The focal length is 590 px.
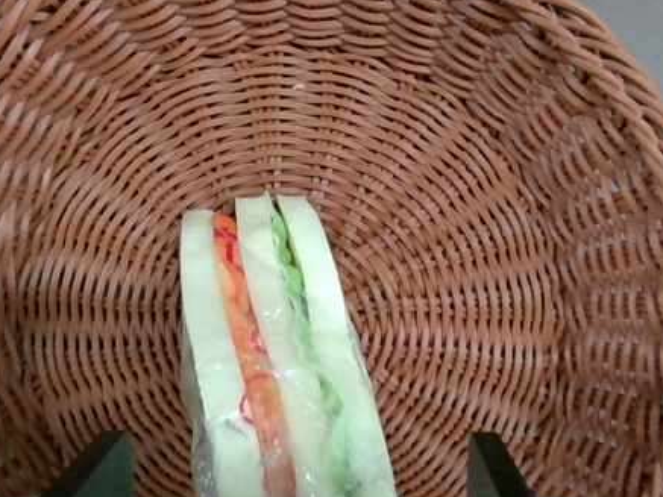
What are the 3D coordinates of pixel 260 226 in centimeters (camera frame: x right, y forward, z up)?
(-2.3, 19.6, 0.7)

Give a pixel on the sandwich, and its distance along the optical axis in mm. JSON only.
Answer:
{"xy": [284, 415], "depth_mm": 160}

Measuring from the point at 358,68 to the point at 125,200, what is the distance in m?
0.10

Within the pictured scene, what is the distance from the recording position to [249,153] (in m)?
0.23

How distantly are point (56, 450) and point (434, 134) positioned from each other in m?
0.20

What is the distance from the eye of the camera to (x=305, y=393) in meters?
0.16

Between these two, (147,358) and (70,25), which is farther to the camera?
(147,358)

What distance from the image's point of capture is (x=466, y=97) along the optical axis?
0.753 feet

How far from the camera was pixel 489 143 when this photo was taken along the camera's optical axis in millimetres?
233

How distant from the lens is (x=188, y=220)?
20.2cm

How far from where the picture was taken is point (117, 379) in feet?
0.77

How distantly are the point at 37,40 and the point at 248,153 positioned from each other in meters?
0.08

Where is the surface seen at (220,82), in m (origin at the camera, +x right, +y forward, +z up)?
(-0.043, 0.231, 0.065)

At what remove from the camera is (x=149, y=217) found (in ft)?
0.76

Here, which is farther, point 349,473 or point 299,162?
point 299,162

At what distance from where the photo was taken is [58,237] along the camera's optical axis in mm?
234

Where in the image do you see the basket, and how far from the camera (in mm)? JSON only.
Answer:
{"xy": [542, 187], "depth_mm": 229}

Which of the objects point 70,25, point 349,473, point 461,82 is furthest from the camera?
point 461,82

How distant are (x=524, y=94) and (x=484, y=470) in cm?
14.1
